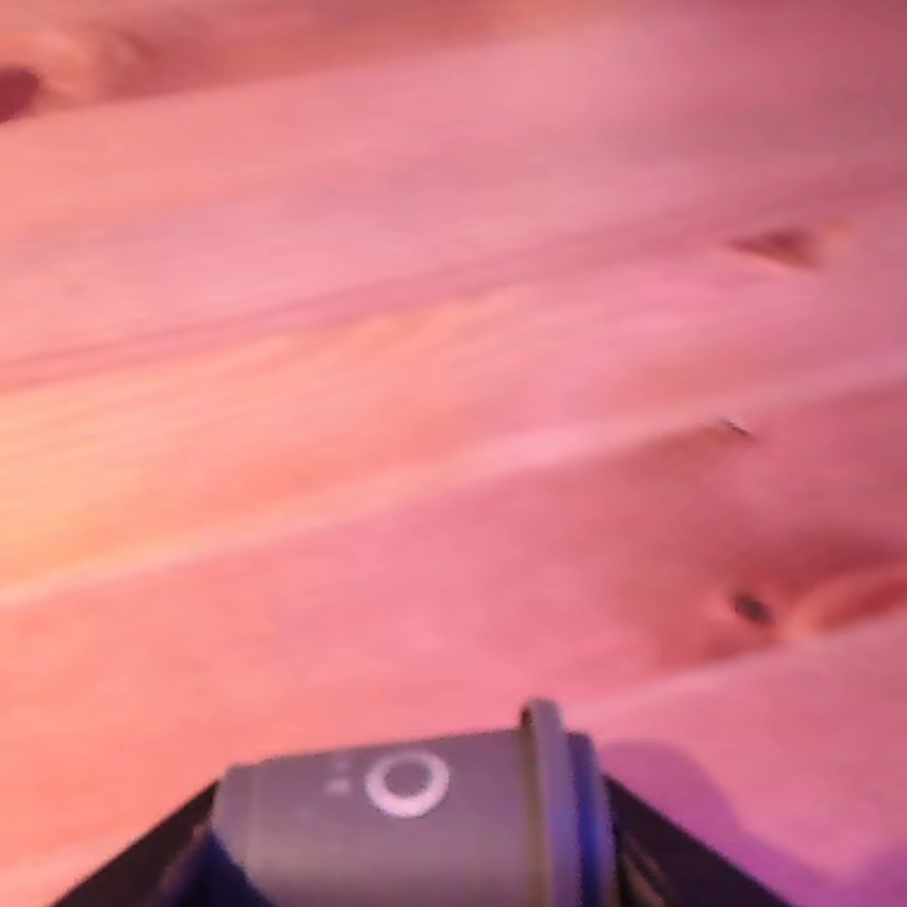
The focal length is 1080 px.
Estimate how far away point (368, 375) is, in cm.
20.9
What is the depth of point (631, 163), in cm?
24.9
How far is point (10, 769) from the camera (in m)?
0.16
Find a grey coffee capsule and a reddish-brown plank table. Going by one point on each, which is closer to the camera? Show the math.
Grey coffee capsule: at (404, 855), depth ≈ 10.7 cm
Reddish-brown plank table: at (309, 421), depth ≈ 20.2 cm
Compare the depths: 10.7 < 20.2
Closer: grey coffee capsule
